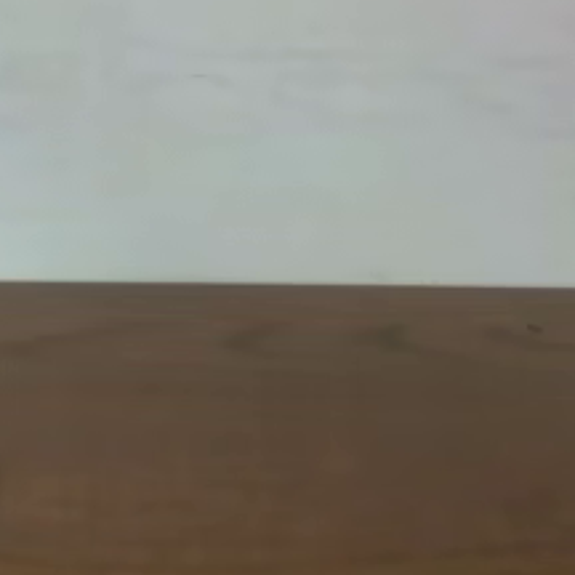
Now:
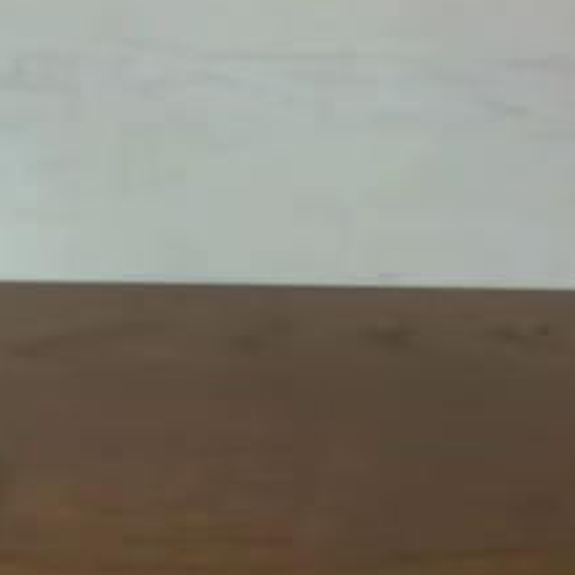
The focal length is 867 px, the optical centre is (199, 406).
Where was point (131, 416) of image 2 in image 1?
[123, 417]
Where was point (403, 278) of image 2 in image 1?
[393, 277]
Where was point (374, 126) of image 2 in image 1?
[363, 126]
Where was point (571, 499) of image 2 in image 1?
[560, 497]
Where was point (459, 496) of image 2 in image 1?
[449, 495]
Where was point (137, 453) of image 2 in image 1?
[128, 454]
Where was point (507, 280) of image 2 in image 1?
[497, 279]
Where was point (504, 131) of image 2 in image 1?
[493, 131]
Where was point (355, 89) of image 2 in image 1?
[345, 89]
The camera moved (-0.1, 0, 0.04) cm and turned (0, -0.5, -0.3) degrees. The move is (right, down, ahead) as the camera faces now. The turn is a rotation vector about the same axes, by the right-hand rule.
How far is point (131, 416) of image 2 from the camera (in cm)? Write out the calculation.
In image 1: (123, 417)
Lens distortion: small
Without the rotation = (123, 417) rotated by (0, 0.5, 0.3) degrees = (131, 417)
Parallax in y = 417 - 416 = 1 px, too small to triangulate
Depth by eye ~ 46.4 cm
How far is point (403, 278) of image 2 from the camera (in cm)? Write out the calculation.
In image 1: (393, 277)
Lens distortion: small
Without the rotation = (393, 277) rotated by (0, 0.5, 0.3) degrees = (402, 278)
Parallax in x = 402 - 403 = -1 px, too small to triangulate
Depth by eye ~ 61.1 cm
